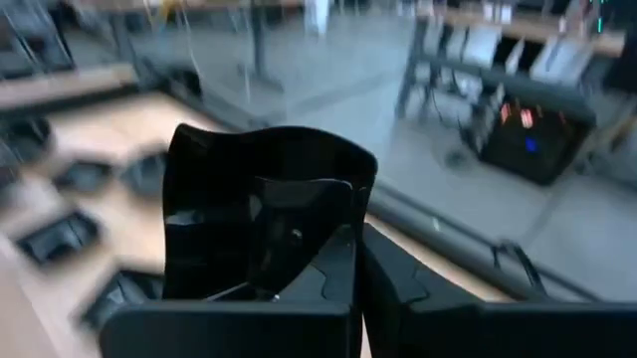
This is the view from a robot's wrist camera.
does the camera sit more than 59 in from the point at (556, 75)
yep
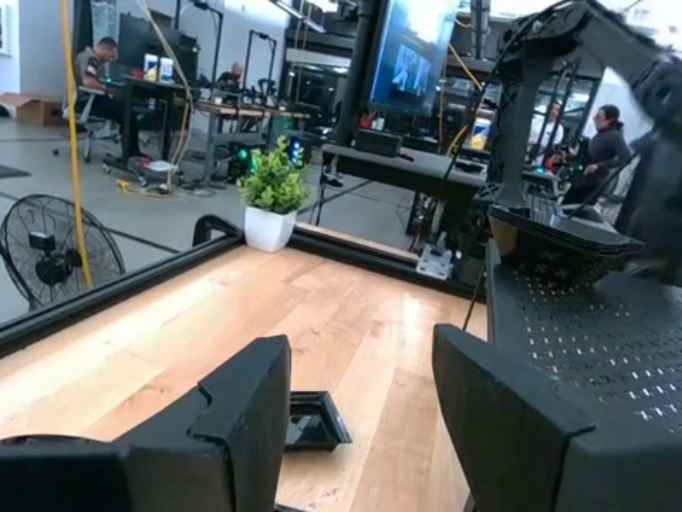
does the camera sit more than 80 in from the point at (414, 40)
nope
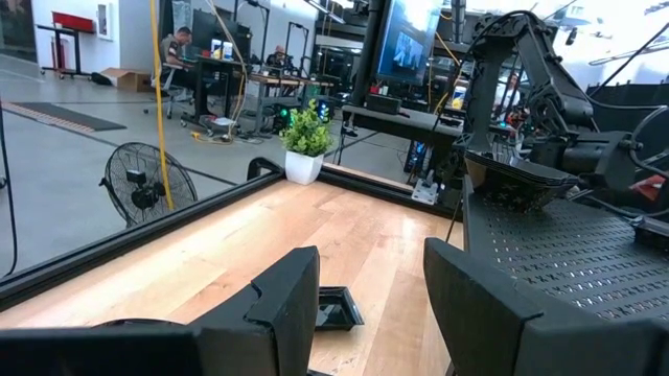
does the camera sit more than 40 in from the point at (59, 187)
yep
